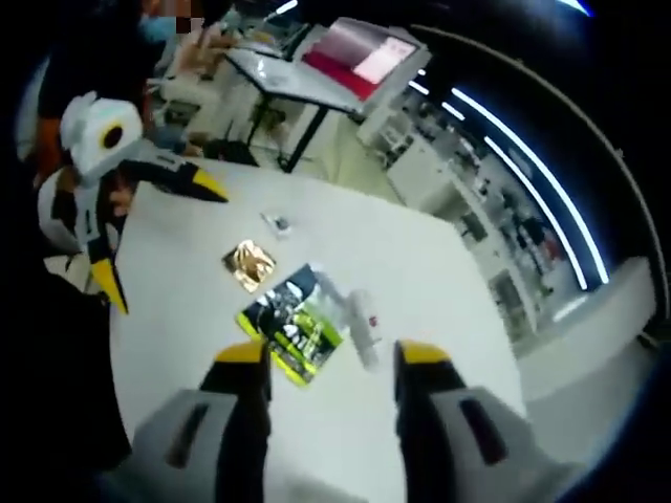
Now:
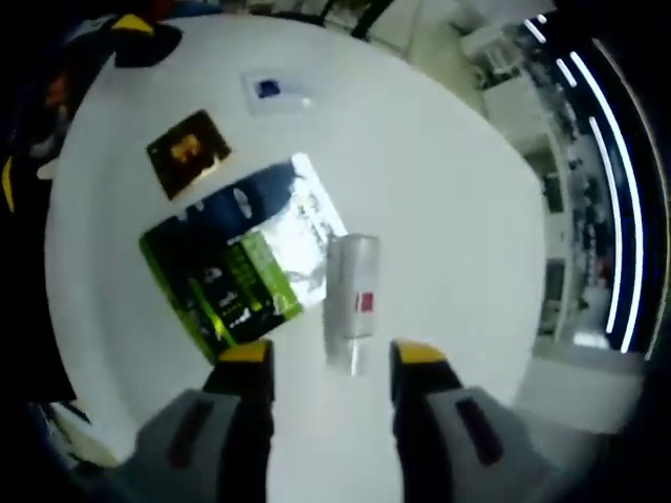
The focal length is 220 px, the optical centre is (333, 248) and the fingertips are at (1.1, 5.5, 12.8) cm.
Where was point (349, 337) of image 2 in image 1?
[372, 342]
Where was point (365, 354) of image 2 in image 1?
[381, 354]
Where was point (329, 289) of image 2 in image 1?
[350, 324]
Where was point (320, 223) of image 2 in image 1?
[335, 294]
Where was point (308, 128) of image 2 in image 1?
[311, 245]
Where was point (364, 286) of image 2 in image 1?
[369, 314]
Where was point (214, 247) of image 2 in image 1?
[287, 314]
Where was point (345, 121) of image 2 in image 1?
[327, 237]
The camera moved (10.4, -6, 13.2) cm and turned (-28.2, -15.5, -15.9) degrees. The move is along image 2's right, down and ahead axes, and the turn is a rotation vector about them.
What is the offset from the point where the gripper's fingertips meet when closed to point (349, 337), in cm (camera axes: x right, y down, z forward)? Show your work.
In image 1: (372, 342)
Lens distortion: too large to triangulate
Depth by eye ≈ 16.4 cm
Right of the camera ≈ 1.3 cm
Down from the camera ≈ 7.1 cm
Offset = (right, down, depth) - fingertips = (1.3, 7.1, 16.4) - (1.1, 5.5, 12.8) = (0.2, 1.6, 3.6) cm
Would closing now pinch that exact spot? no
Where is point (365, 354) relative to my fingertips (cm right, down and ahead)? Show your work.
In image 1: (381, 354)
Lens distortion: too large to triangulate
Depth by eye ≈ 17.1 cm
Right of the camera ≈ 2.7 cm
Down from the camera ≈ 9.1 cm
Offset = (right, down, depth) - fingertips = (2.7, 9.1, 17.1) - (1.1, 5.5, 12.8) = (1.6, 3.6, 4.3) cm
Would closing now pinch that exact spot? no
